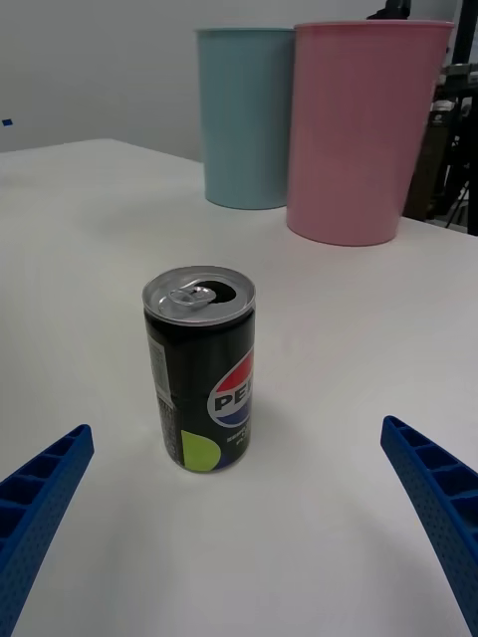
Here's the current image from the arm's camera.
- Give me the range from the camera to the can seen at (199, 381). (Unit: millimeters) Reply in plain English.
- From where the picture was taken, the can seen at (199, 381) is about 177 mm away.
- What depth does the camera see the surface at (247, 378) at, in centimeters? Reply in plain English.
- In camera coordinates, the surface at (247, 378) has a depth of 19.3 cm.
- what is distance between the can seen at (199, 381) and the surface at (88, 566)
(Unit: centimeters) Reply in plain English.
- Taking depth into account, the can seen at (199, 381) and the surface at (88, 566) are 10.0 cm apart.
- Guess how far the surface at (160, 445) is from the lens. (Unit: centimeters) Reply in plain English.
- Along the camera's viewing axis, the surface at (160, 445) is 23.4 cm out.
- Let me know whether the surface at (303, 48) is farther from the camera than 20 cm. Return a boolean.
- true
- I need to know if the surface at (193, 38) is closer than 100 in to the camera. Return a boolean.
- true
